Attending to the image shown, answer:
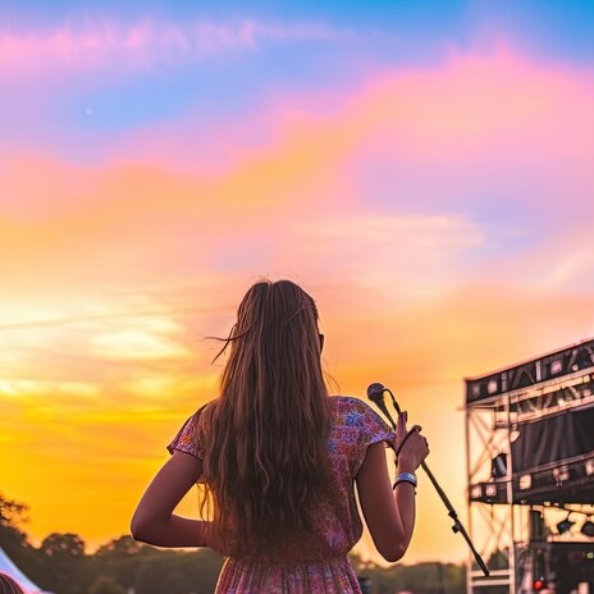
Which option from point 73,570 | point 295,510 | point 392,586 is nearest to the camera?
point 295,510

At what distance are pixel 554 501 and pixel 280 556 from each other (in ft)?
82.2

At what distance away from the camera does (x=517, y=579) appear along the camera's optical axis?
26.4 m

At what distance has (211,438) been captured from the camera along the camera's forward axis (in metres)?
2.78

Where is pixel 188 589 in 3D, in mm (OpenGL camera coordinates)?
(-2201, -5955, -24450)

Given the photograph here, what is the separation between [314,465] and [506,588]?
28.9m

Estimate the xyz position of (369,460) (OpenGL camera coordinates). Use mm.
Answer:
(165, -372, -2752)

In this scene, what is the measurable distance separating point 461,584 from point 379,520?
41.4 meters

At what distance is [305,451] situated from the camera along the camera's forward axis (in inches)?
106

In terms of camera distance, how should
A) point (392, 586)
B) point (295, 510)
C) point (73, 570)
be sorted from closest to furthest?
point (295, 510)
point (73, 570)
point (392, 586)

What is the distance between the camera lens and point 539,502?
2698 cm

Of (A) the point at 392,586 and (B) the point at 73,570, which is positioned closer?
(B) the point at 73,570

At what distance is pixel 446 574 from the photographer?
3686 centimetres

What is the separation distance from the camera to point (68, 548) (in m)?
25.7

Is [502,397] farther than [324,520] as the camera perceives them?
Yes

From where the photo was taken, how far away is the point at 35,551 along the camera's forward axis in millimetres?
24629

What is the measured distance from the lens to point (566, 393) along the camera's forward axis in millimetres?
26192

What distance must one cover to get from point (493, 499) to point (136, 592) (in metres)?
8.25

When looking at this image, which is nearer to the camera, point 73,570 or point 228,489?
point 228,489

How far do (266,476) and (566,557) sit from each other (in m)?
22.9

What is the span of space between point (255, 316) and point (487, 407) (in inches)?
1046

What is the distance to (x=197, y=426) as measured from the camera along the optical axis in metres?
2.83

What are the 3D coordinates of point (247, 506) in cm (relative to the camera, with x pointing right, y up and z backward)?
(-11, -47, -270)
